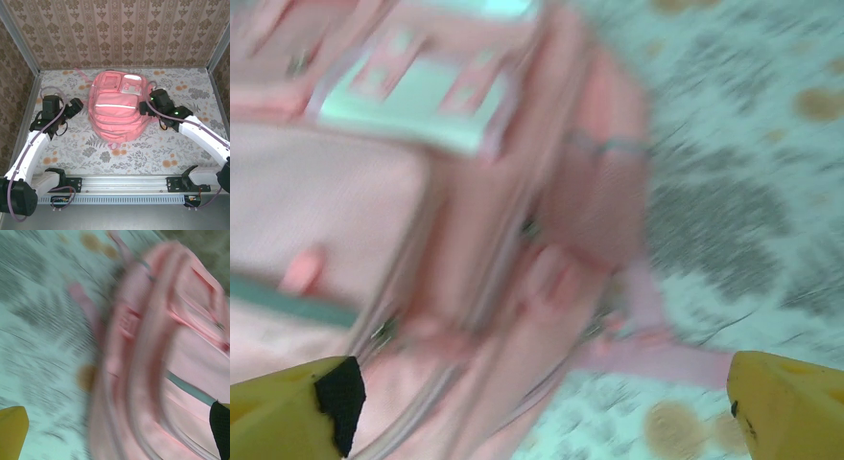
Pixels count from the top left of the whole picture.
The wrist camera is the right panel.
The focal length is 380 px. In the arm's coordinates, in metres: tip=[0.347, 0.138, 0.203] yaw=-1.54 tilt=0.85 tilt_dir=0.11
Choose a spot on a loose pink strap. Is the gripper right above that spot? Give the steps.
Loose pink strap: pixel (681, 360)
Where the gripper would land: (565, 383)
Error right in the image: about 0.083 m
Error up in the image: about 0.014 m
Image right, in the arm's axes = (cos(yaw), sin(yaw)) = (cos(-1.54), sin(-1.54)) = (0.031, -1.000)
Image up, in the arm's axes = (-sin(yaw), cos(yaw)) = (1.000, 0.031)
Move = error right * image right + error up * image up = 0.083 * (0.031, -1.000) + 0.014 * (1.000, 0.031) = (0.017, -0.083) m
Target = tip + move = (0.347, 0.138) + (0.017, -0.083) = (0.364, 0.055) m
Distance to move = sqrt(0.017^2 + (-0.083)^2) = 0.085 m
Lined up (within 0.02 m)? 0.085 >= 0.02, so no
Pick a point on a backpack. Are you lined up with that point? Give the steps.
Backpack: pixel (422, 219)
Where the gripper would land: (565, 383)
Error right in the image: about -0.061 m
Error up in the image: about 0.072 m
Image right, in the arm's axes = (cos(yaw), sin(yaw)) = (cos(-1.54), sin(-1.54)) = (0.031, -1.000)
Image up, in the arm's axes = (-sin(yaw), cos(yaw)) = (1.000, 0.031)
Move = error right * image right + error up * image up = -0.061 * (0.031, -1.000) + 0.072 * (1.000, 0.031) = (0.070, 0.063) m
Target = tip + move = (0.347, 0.138) + (0.070, 0.063) = (0.417, 0.201) m
Distance to move = sqrt(0.070^2 + 0.063^2) = 0.094 m
Lined up (within 0.02 m)? 0.094 >= 0.02, so no
